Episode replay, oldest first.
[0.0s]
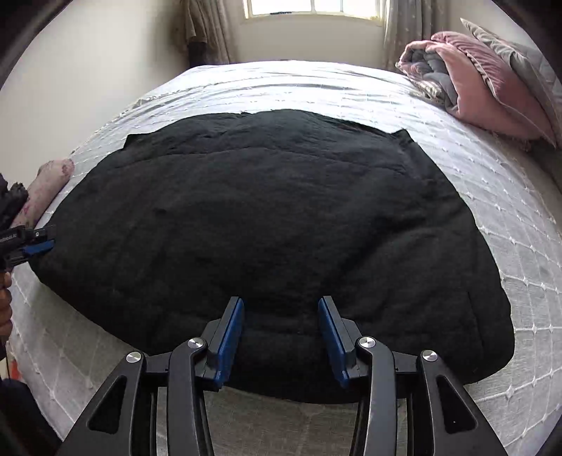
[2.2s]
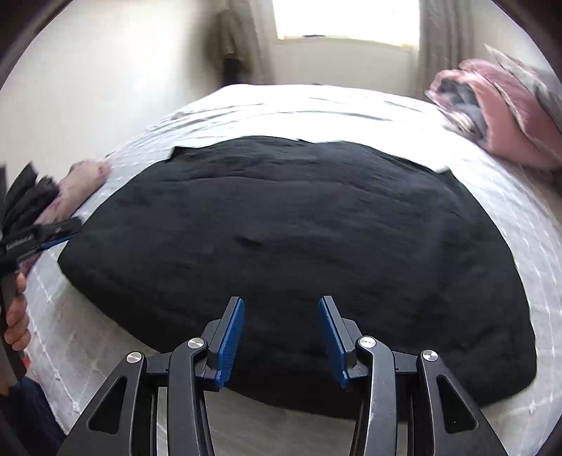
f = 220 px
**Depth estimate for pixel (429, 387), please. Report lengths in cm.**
~4.6cm.

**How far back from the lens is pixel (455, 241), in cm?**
~18.1cm.

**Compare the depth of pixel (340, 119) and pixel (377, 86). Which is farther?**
Pixel (377, 86).

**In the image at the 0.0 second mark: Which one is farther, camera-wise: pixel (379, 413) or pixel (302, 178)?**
Pixel (302, 178).

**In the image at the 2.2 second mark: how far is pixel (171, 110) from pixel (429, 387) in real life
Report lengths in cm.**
~209.5cm.

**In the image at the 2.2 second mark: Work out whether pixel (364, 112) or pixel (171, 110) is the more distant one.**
Pixel (171, 110).

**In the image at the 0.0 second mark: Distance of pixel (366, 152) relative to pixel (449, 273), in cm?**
~16.6cm.

